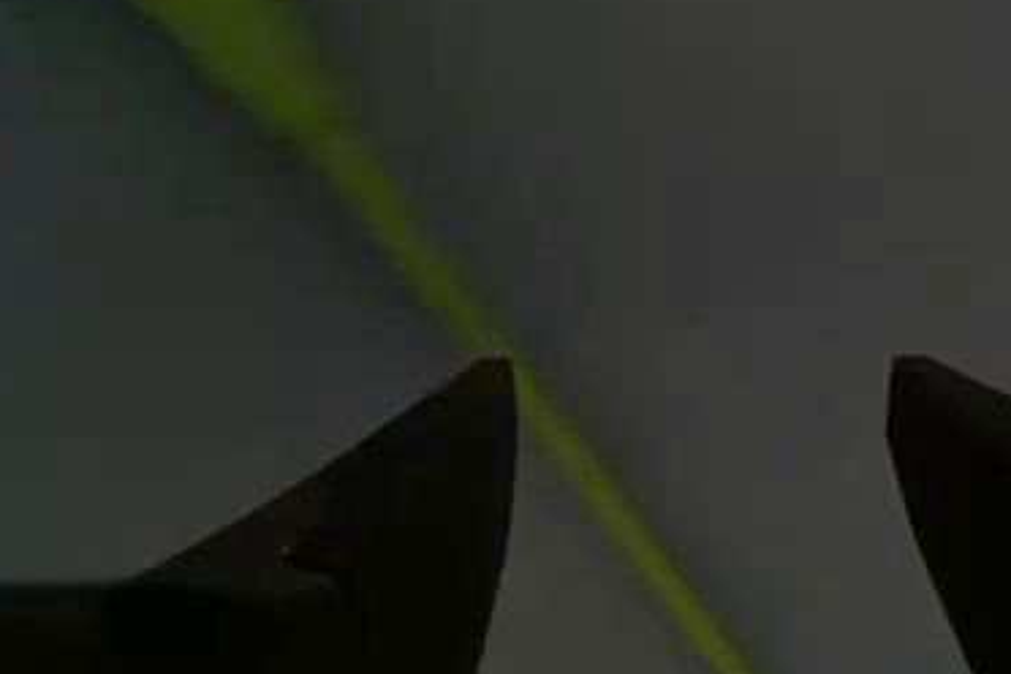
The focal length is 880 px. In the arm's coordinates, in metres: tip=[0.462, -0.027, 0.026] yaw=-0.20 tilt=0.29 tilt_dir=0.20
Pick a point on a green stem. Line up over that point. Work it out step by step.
Green stem: at (572, 460)
Spot straight below the gripper: (648, 323)
Gap right in the image ≈ -0.013 m
Gap up in the image ≈ -0.023 m
Image right, in the arm's axes = (cos(yaw), sin(yaw)) = (cos(-0.20), sin(-0.20)) = (0.980, -0.199)
Image up, in the arm's axes = (-sin(yaw), cos(yaw)) = (0.199, 0.980)
Move = gap right * image right + gap up * image up = -0.013 * (0.980, -0.199) + (-0.023) * (0.199, 0.980) = (-0.017, -0.020) m
New position = tip + move = (0.462, -0.027) + (-0.017, -0.020) = (0.445, -0.047) m
Distance to move = sqrt((-0.017)^2 + (-0.020)^2) = 0.026 m
Lined up already (within 0.02 m)? 0.026 >= 0.02, so no
